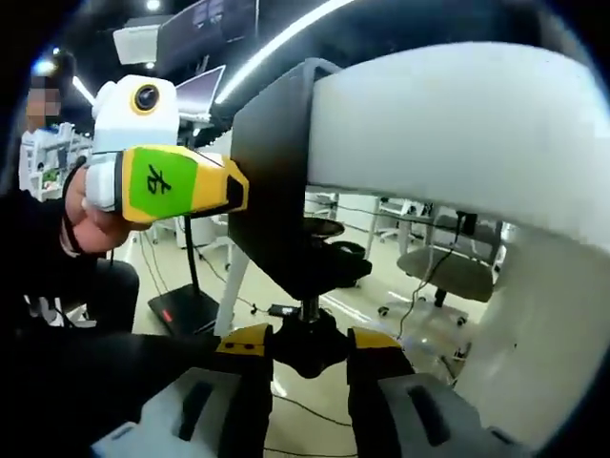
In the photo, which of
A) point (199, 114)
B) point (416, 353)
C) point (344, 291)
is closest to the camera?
point (199, 114)

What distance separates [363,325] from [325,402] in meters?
0.512

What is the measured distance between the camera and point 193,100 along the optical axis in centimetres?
53.8

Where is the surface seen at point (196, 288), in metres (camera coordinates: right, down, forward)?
(-0.603, 0.301, 0.879)

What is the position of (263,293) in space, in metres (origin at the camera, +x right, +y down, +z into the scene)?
(-0.325, 0.407, 1.223)

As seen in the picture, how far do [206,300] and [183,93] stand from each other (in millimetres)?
1005

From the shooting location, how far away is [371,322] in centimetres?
100.4

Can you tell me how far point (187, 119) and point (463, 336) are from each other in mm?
1625

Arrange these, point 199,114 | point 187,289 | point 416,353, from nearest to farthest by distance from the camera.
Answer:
point 199,114 < point 416,353 < point 187,289

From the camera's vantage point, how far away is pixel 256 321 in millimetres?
957

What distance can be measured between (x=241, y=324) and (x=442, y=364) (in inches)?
40.32

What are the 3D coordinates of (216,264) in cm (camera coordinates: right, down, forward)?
(-78.6, 28.1, 147.9)

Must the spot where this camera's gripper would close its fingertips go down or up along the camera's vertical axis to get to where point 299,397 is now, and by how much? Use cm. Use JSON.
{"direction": "down", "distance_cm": 55.5}

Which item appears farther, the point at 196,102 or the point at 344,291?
the point at 344,291

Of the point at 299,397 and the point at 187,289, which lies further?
the point at 187,289

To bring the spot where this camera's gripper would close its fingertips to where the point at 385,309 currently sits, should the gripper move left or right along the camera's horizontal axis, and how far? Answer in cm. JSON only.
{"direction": "right", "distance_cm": 41.9}

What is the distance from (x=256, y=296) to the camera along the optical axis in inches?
46.61

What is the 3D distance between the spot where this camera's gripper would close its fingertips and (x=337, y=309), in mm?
1086

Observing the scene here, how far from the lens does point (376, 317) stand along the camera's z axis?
3.465ft

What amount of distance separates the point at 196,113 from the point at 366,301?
1.345 meters

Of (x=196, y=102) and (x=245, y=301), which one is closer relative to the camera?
(x=196, y=102)

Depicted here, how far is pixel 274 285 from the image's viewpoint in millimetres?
1336

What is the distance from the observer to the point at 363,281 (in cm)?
147.4

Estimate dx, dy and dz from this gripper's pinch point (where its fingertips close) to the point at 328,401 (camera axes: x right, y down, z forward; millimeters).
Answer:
(40, 566, 406)

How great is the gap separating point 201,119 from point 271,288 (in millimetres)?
1087

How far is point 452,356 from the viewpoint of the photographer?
68.0 centimetres

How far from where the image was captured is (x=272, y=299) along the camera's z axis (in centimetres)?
117.4
